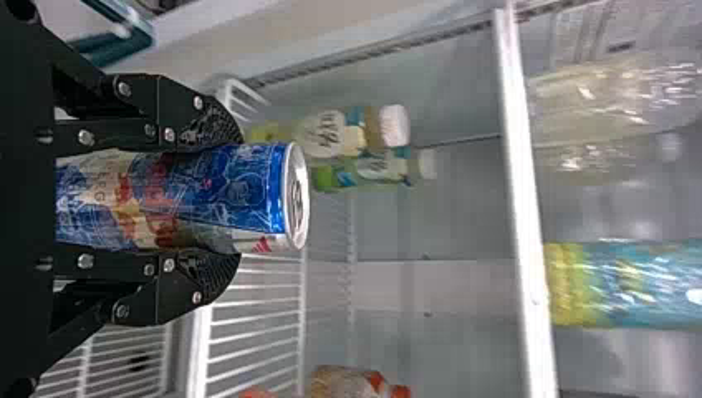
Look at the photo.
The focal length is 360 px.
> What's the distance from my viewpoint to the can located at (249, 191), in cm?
approximately 15.3 centimeters
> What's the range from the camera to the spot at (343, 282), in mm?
approximately 620 millimeters
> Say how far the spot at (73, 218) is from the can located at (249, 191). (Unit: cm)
approximately 8.3 centimeters
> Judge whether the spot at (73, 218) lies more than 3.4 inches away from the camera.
yep
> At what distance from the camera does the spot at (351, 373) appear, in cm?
approximately 45.7 centimeters
